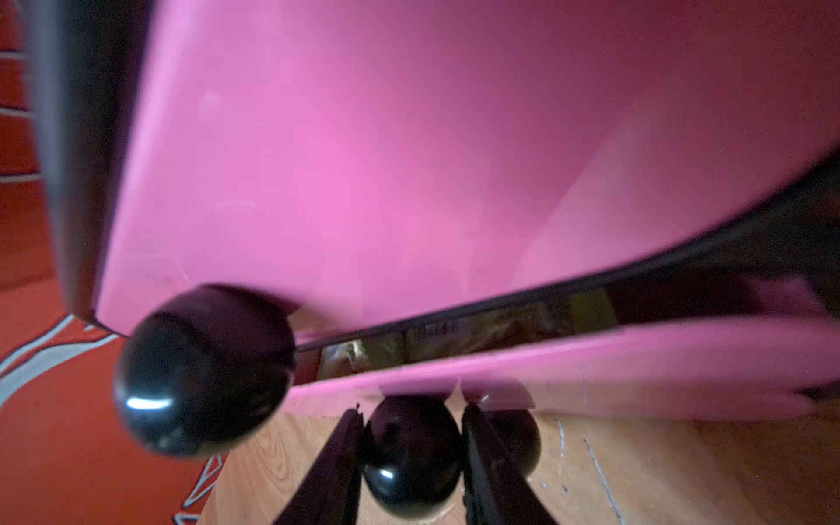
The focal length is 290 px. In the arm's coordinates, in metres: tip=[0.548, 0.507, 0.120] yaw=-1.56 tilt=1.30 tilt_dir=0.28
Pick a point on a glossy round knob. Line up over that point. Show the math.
Glossy round knob: pixel (411, 458)
Where the gripper would land: (413, 424)
Gap right in the image ≈ 0.011 m
Gap up in the image ≈ -0.011 m
Image right, in the arm's axes = (cos(yaw), sin(yaw)) = (cos(-1.56), sin(-1.56)) = (0.011, -1.000)
Image up, in the arm's axes = (-sin(yaw), cos(yaw)) = (1.000, 0.011)
Move = gap right · image right + gap up · image up = 0.011 · (0.011, -1.000) + (-0.011) · (1.000, 0.011) = (-0.011, -0.011) m
Target = tip + move = (0.548, 0.507) + (-0.011, -0.011) = (0.537, 0.496) m
Distance to move = √((-0.011)² + (-0.011)²) = 0.016 m
Lined up before moving (within 0.02 m)? 0.016 < 0.02, so yes
